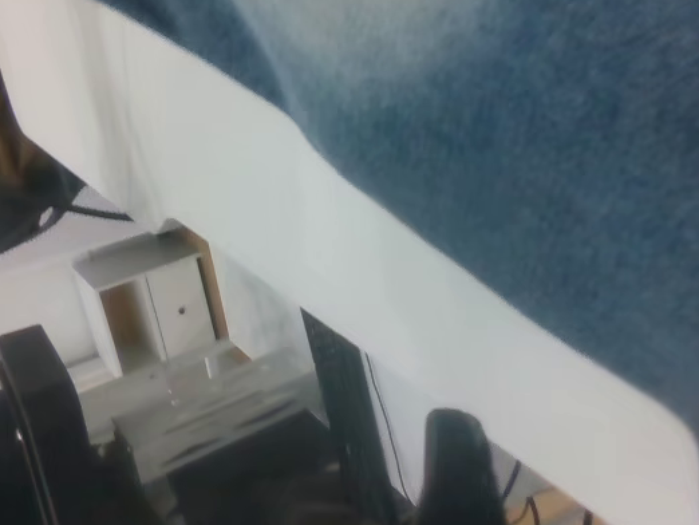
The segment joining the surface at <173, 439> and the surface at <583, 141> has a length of 1.129 metres.
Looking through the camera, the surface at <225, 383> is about 1.339 metres away.
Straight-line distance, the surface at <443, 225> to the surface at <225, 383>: 1.183 metres.
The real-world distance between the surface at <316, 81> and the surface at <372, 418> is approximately 0.937 metres.
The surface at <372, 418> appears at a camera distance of 1.117 metres.
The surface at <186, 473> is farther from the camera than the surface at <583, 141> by 1.034 metres.
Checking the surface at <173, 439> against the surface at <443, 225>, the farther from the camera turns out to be the surface at <173, 439>.
